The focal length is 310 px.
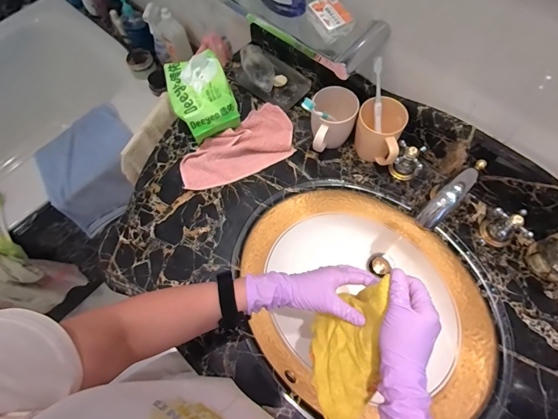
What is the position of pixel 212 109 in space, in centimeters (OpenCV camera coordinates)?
(-12.8, -19.3, 60.4)

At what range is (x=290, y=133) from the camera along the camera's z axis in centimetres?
64.7

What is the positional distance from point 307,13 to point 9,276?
108.3 centimetres

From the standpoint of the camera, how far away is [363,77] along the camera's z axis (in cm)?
61.5

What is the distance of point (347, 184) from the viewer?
624 mm

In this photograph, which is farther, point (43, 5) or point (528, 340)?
point (43, 5)

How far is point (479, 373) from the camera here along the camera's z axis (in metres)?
0.527

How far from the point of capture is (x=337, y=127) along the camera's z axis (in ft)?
1.927

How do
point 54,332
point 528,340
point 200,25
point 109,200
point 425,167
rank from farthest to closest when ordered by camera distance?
1. point 109,200
2. point 200,25
3. point 425,167
4. point 528,340
5. point 54,332

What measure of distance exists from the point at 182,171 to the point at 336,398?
48.8 cm

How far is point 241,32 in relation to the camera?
957mm

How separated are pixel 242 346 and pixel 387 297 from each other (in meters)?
0.264

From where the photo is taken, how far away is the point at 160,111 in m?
0.764

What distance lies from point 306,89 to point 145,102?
659 mm

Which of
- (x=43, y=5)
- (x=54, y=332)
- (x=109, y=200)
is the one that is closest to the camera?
(x=54, y=332)

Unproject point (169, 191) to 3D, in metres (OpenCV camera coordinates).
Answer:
(-0.221, -0.036, 0.634)

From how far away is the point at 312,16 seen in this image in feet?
1.692

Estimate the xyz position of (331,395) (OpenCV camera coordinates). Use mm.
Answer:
(65, 233, 392)

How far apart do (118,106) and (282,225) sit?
2.507 feet

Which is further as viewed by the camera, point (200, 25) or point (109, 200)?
point (109, 200)

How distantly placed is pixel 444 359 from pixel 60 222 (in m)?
1.144

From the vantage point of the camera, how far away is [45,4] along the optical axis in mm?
1250
